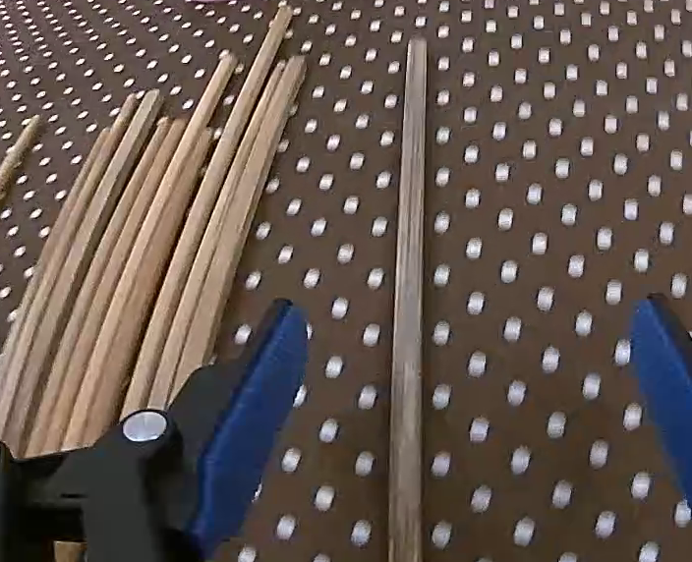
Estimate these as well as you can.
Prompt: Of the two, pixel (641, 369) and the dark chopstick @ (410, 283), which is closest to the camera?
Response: Pixel (641, 369).

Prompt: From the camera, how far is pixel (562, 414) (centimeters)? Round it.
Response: About 13 centimeters.

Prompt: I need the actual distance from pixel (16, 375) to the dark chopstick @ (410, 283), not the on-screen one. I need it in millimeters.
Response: About 122 millimeters.

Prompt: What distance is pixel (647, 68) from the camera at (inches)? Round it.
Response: About 7 inches.

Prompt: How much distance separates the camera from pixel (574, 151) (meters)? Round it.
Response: About 0.17 meters.

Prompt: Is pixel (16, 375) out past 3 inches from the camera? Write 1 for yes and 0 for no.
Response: 1

